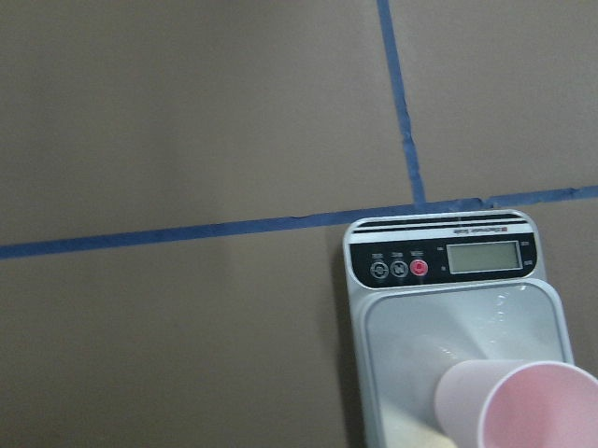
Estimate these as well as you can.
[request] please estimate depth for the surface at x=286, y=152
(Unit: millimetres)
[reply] 345
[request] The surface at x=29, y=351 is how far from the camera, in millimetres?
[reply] 313
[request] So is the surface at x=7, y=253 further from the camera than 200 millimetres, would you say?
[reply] Yep.
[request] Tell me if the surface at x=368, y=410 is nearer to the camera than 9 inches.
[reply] Nope.
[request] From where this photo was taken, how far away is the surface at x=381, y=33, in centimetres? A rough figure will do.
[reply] 36
